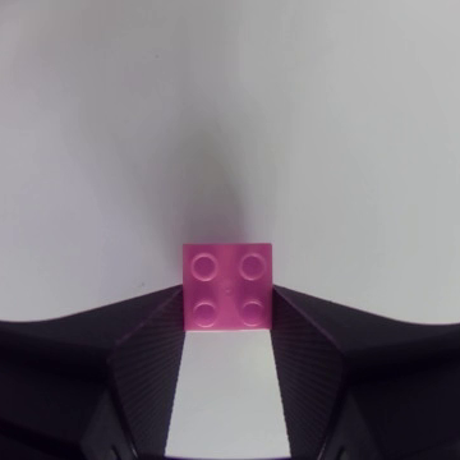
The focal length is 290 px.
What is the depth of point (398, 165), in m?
0.142
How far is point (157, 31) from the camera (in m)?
0.136
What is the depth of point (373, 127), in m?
0.142
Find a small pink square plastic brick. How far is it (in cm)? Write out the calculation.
Location: (225, 268)
Edges: (183, 287), (271, 287)
Size in pixels = 271 - 183 = 88 px
Physical size ≈ 3.0 cm
Depth = focal length * physical size / size in pixels = 290 * 3.0 / 88 = 9.9 cm
